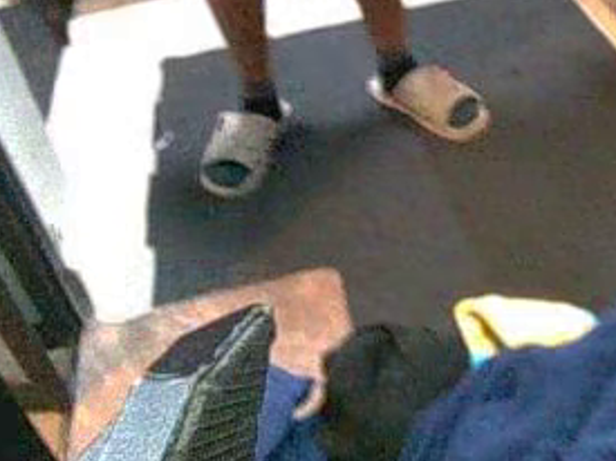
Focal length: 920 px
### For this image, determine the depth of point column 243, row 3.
Around 143.7 centimeters

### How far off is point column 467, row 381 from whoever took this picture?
Around 44.2 centimeters

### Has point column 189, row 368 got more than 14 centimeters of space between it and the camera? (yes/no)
No

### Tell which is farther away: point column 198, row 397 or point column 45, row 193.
Point column 45, row 193

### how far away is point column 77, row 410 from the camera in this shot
Around 119.9 centimeters

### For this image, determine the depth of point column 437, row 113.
Around 147.4 centimeters

